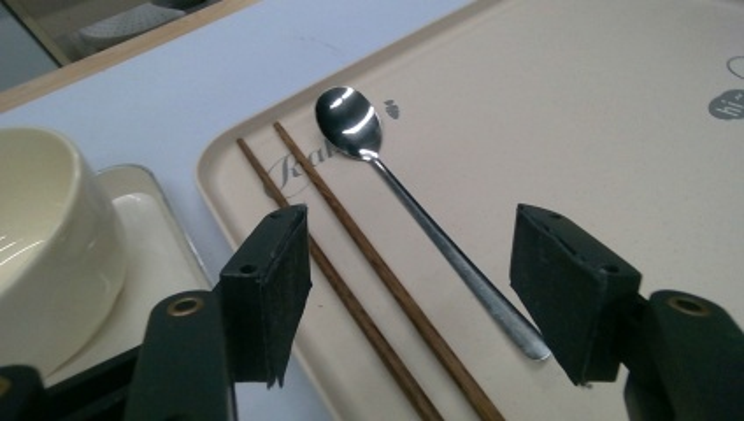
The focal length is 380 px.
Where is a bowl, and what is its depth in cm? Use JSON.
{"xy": [64, 249], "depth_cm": 13.1}
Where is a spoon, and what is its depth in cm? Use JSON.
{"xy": [348, 118], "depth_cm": 22.2}
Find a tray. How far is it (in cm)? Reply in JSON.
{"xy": [557, 104], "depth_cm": 23.1}
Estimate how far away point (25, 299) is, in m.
0.121
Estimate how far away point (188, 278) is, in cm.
18.8
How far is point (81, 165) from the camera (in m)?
0.148
